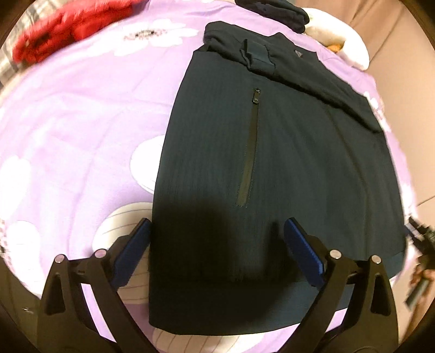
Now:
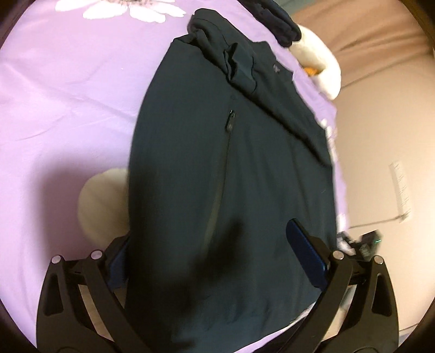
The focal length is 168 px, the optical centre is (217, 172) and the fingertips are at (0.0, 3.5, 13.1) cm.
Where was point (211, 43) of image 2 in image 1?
[225, 45]
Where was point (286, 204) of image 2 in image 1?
[334, 167]
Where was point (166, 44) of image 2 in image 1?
[189, 56]
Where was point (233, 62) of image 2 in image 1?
[248, 54]
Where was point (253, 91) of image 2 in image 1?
[273, 72]
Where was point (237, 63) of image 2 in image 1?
[251, 54]
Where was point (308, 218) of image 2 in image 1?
[362, 180]
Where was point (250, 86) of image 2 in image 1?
[269, 68]
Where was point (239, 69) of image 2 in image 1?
[254, 58]
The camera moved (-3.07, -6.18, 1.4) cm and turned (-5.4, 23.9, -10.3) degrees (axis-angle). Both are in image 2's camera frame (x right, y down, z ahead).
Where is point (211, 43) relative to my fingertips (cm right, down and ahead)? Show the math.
Match in image 1: (225, 45)
Lens distortion: too large to triangulate
Depth ≈ 21.6 cm
Right of the camera ≈ -1.0 cm
Down from the camera ≈ -21.3 cm
From the fingertips = (right, down, depth) − fingertips = (-1.0, -21.3, 21.6) − (0.0, 3.5, 13.1) = (-1.0, -24.8, 8.5) cm
Between the fingers? no
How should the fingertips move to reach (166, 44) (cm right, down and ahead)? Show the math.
Match in image 1: (189, 56)
Lens distortion: large, but it mostly cancels out here
With the camera's turn undone = (189, 56) rotated by (5.4, -23.9, 10.3) degrees = (131, -1)
Parallax in y = -1 − 44 = -45 px
Pixels from centre = -1 − 172 = -173 px
Depth = (focal length × move down − pixels from centre × move ahead) ÷ parallax = (168 × (-6.18) − (-173) × 1.4) ÷ (-45) = (-1038.24 − (-242.2)) ÷ (-45) = -796.04 ÷ (-45) = 17.7 cm
Right of the camera ≈ -7.1 cm
Down from the camera ≈ -18.2 cm
From the fingertips = (right, down, depth) − fingertips = (-7.1, -18.2, 17.7) − (0.0, 3.5, 13.1) = (-7.1, -21.7, 4.6) cm
Between the fingers? no
